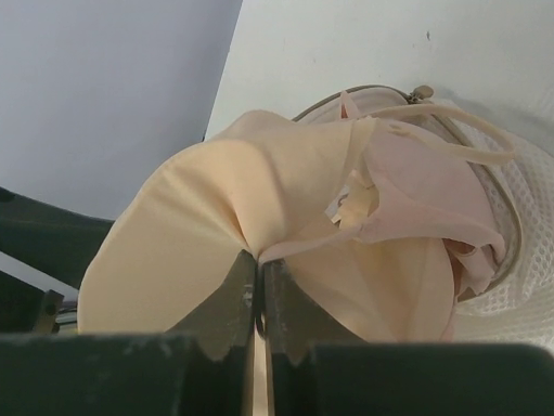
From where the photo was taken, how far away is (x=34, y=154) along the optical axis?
1.906 ft

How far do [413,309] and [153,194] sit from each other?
12.2cm

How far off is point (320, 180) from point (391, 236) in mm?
59

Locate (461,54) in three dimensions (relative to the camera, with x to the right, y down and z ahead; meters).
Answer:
(0.133, -0.111, 0.307)

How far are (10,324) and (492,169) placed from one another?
0.880 feet

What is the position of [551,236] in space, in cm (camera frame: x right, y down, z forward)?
(15.8, 1.7, 24.6)

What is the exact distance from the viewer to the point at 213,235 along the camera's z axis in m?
0.140

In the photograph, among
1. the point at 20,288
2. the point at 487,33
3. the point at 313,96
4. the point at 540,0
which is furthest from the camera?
the point at 313,96

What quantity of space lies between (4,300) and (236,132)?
14.4cm

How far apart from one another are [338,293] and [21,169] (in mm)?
585

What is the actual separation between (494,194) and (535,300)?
0.232ft

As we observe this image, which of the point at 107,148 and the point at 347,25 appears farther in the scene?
the point at 107,148

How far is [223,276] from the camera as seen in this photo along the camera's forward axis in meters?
0.144

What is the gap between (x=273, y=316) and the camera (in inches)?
3.42

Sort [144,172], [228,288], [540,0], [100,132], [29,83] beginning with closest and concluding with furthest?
1. [228,288]
2. [540,0]
3. [29,83]
4. [100,132]
5. [144,172]

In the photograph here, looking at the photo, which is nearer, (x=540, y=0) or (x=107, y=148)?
(x=540, y=0)

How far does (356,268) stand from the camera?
161mm

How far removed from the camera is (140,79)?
0.609 meters

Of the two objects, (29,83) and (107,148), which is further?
(107,148)

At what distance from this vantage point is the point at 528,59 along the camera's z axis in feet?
0.891

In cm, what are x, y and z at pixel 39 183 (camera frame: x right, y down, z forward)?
(-34.9, -3.6, 60.8)

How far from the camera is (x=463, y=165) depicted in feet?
0.778

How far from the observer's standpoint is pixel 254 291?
10.3cm
